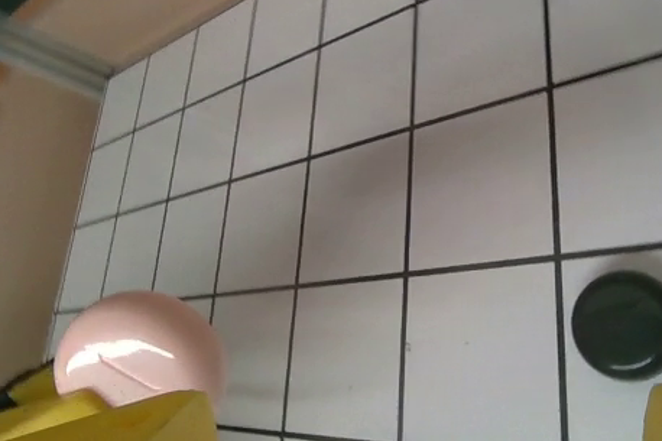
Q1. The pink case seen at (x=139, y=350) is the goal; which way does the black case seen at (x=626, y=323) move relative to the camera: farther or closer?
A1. closer

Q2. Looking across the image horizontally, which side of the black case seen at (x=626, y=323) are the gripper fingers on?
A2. left

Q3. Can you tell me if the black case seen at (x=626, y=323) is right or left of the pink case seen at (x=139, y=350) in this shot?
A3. right

